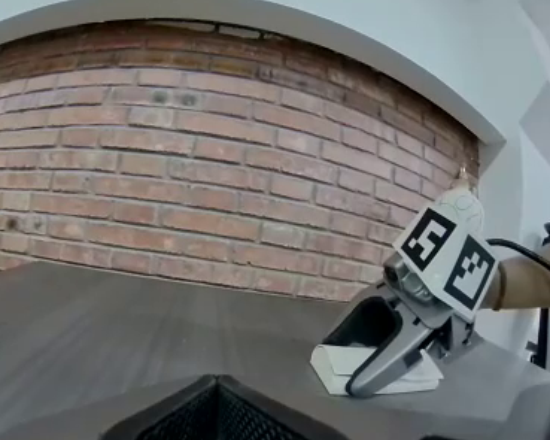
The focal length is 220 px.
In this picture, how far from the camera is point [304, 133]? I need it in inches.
23.2 inches.
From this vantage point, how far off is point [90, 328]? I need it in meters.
0.188 meters.
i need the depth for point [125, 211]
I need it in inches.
18.0 inches.
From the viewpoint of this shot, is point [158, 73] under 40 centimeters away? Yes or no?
No.
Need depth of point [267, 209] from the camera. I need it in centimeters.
55.7 centimeters.
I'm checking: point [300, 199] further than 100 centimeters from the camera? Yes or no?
No.
